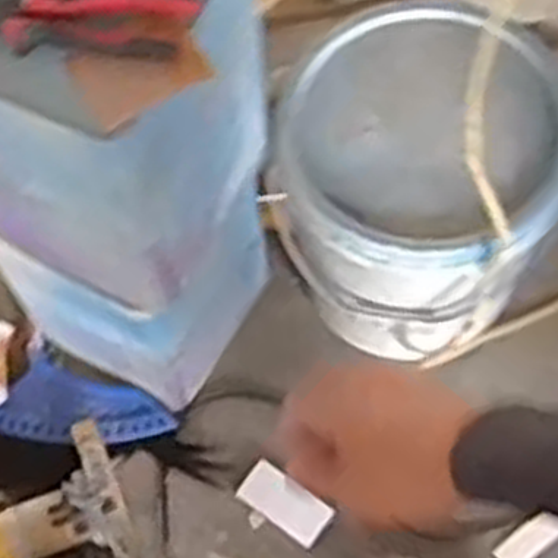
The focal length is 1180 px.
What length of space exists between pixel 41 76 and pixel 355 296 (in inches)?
21.14

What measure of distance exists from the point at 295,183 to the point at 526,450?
0.669 meters

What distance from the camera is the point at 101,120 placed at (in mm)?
873

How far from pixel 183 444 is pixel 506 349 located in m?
0.413

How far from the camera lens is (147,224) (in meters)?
1.020

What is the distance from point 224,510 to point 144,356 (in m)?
0.224

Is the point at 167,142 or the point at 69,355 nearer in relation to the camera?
the point at 167,142

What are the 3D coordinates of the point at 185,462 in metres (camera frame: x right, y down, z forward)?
(-0.115, 0.225, 1.438)

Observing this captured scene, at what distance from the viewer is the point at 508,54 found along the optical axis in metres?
1.227

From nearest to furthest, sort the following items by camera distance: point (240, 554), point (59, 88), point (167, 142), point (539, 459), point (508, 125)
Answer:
point (539, 459) < point (59, 88) < point (167, 142) < point (508, 125) < point (240, 554)

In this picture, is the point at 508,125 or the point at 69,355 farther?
the point at 69,355

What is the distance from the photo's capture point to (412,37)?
4.040 ft

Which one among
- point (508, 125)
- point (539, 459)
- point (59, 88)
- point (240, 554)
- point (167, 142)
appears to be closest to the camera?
point (539, 459)

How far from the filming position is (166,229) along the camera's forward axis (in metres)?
1.070

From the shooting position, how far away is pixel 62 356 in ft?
4.829

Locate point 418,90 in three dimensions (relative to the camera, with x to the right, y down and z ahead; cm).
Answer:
(14.3, -19.6, 124.8)

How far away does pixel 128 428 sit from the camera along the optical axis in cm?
143.0

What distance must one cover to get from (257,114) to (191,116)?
0.132 meters

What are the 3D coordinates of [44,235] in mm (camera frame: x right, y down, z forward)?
(-221, -42, 1099)

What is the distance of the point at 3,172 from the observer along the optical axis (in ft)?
3.314

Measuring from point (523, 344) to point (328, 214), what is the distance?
0.411m

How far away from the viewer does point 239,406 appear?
148.3 cm

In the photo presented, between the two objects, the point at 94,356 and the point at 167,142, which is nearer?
the point at 167,142
